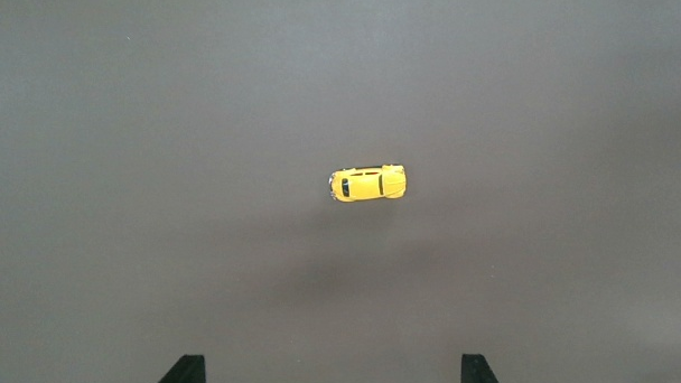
gripper advance to level with the yellow beetle car: 17 inches
claw alignment to the yellow beetle car: right: 1 inch and up: 2 inches
